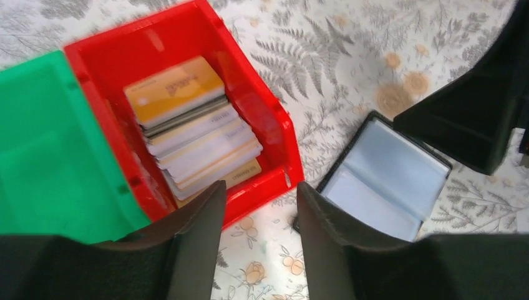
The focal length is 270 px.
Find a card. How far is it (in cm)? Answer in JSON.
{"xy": [179, 89], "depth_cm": 25.9}
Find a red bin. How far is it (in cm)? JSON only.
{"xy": [129, 52], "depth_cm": 23.0}
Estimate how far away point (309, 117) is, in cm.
29.1
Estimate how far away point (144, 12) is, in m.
0.312
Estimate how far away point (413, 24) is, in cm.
34.5
